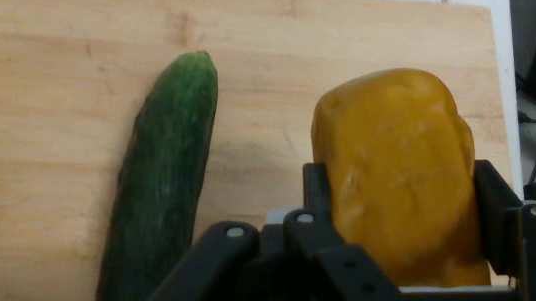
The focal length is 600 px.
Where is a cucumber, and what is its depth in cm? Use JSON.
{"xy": [163, 175], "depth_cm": 27.9}
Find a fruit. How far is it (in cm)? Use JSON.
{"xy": [399, 161], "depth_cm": 17.8}
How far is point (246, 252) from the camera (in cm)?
13.6
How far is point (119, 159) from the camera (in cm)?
31.5
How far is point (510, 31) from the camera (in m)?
0.407
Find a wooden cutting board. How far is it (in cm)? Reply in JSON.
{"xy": [70, 45], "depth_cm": 33.9}
